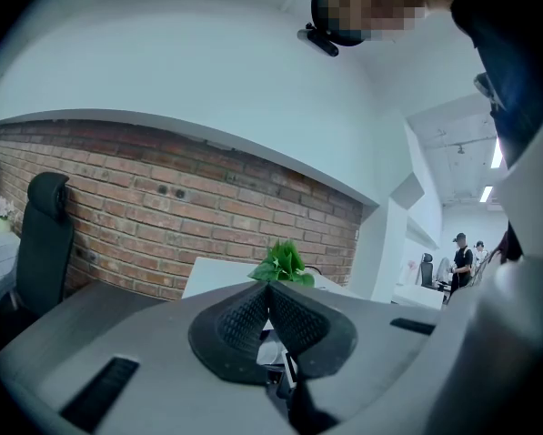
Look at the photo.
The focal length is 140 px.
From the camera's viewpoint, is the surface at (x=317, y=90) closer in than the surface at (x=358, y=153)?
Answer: Yes
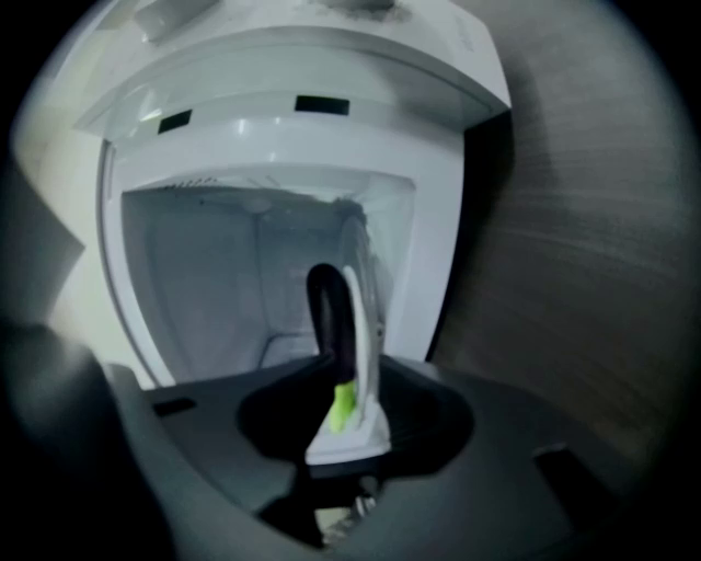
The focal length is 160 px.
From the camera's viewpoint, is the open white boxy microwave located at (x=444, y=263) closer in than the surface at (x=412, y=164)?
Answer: No
